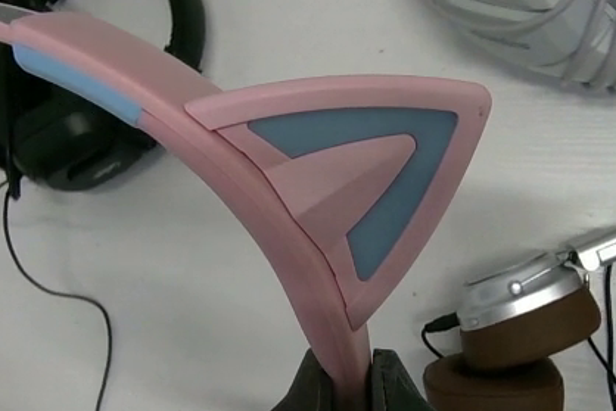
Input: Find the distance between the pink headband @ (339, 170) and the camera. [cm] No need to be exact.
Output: Its depth is about 11 cm.
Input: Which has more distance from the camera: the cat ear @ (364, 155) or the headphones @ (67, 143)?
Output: Farther: the headphones
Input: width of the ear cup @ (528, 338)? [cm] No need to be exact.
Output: About 2 cm, judging by the image.
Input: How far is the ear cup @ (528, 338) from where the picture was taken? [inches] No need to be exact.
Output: Its depth is about 11 in.
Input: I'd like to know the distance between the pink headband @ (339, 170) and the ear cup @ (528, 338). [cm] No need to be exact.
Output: About 21 cm.
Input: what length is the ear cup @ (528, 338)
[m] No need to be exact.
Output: I make the ear cup @ (528, 338) about 0.07 m.
